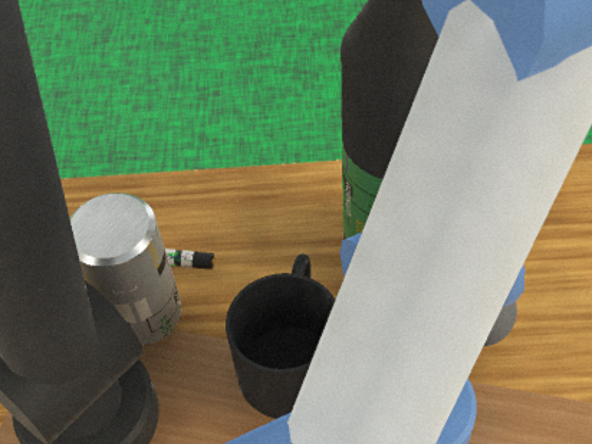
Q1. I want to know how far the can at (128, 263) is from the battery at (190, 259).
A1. 13.0 centimetres

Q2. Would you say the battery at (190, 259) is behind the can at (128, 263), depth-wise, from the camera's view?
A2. yes

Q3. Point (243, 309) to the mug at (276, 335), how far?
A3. 5.9 centimetres

